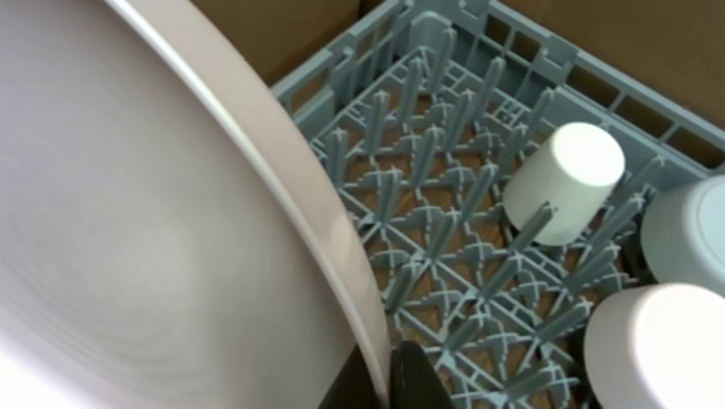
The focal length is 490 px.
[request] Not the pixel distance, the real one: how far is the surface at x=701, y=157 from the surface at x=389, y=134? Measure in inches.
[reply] around 11in
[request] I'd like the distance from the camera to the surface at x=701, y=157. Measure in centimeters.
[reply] around 42cm
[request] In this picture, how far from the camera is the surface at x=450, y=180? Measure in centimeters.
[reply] around 44cm
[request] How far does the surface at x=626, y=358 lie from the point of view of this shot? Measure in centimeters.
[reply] around 31cm
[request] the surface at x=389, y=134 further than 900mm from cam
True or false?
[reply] false
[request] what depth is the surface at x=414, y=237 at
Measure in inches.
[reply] around 17in
